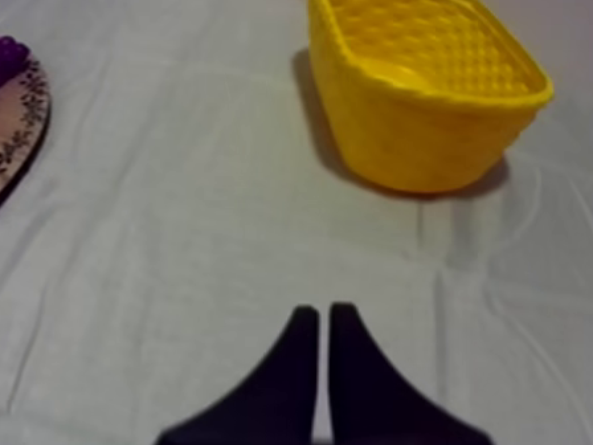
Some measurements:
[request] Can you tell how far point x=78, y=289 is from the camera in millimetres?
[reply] 287
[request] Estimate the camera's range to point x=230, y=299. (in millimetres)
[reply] 304
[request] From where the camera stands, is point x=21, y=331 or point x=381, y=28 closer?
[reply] point x=21, y=331
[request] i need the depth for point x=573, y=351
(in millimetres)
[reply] 322
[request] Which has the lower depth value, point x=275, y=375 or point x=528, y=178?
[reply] point x=275, y=375
